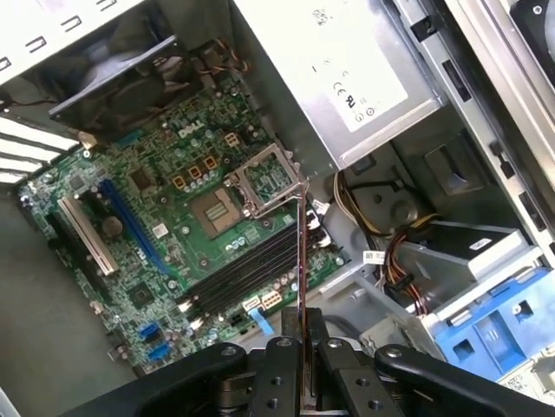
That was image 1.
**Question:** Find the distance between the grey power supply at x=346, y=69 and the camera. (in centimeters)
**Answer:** 20.9

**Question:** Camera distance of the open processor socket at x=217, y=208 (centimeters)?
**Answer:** 34.9

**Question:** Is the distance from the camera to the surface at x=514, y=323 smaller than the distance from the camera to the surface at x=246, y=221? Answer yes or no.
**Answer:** yes

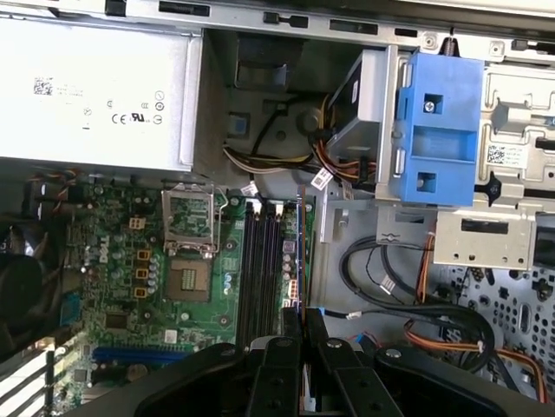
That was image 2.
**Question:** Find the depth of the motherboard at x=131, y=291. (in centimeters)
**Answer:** 33.7

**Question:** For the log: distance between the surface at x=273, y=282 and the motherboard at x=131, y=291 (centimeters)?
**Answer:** 14.1

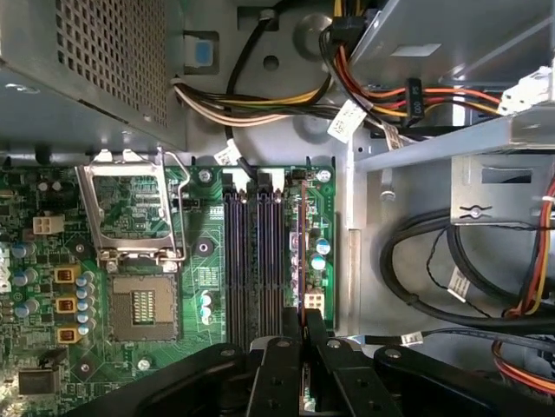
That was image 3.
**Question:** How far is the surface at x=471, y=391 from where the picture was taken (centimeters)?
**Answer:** 8.5

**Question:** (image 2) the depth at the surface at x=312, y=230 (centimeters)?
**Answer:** 35.1

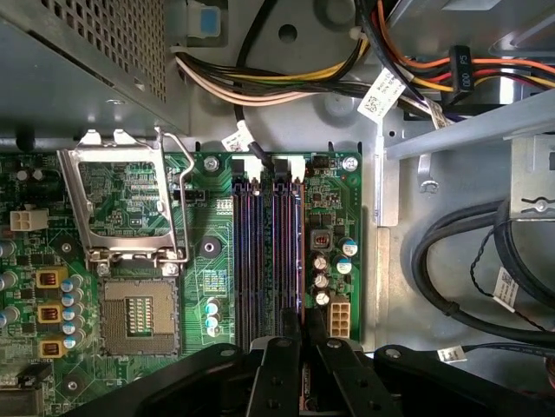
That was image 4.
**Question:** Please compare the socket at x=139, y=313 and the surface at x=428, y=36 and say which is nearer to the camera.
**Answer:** surface at x=428, y=36

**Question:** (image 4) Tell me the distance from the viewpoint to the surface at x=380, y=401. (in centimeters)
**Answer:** 7.7

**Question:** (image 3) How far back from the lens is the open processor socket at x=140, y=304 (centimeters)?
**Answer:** 21.1

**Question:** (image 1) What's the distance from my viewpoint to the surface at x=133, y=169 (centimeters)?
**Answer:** 34.6

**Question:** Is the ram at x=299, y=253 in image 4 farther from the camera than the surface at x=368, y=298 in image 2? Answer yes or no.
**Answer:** no

